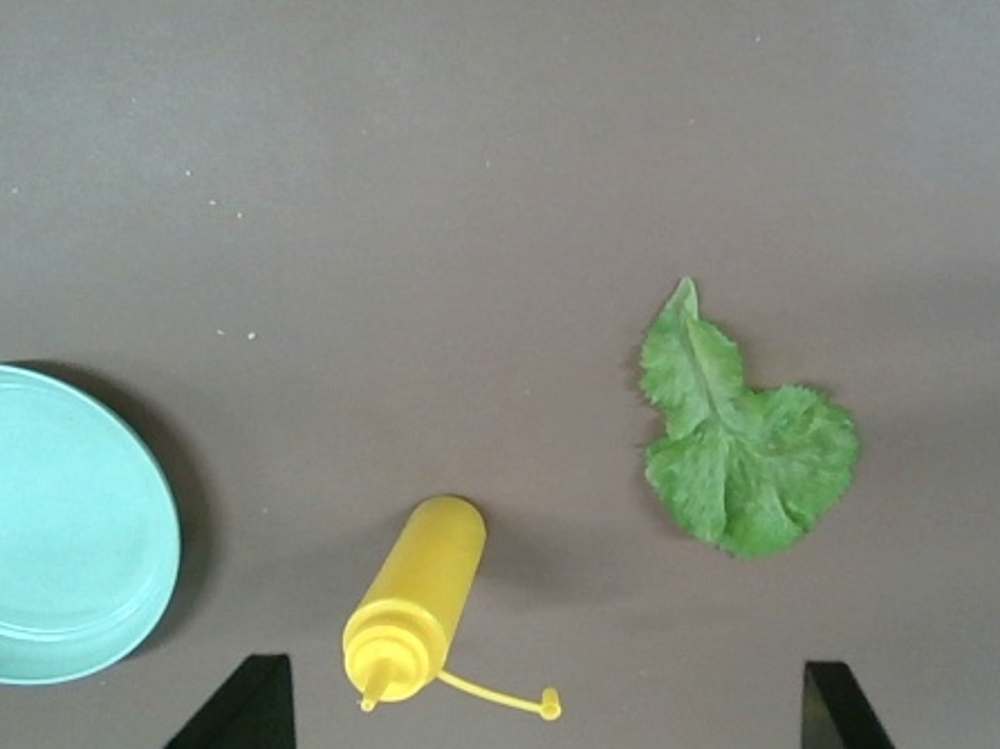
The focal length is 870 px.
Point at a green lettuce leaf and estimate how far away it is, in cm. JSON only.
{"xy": [750, 463], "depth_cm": 50.8}
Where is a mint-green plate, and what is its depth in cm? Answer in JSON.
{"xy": [32, 505], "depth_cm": 51.4}
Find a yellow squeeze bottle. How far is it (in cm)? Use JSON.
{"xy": [400, 631], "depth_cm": 38.1}
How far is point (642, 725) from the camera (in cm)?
56.0
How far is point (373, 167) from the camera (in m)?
0.478
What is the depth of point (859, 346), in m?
0.507
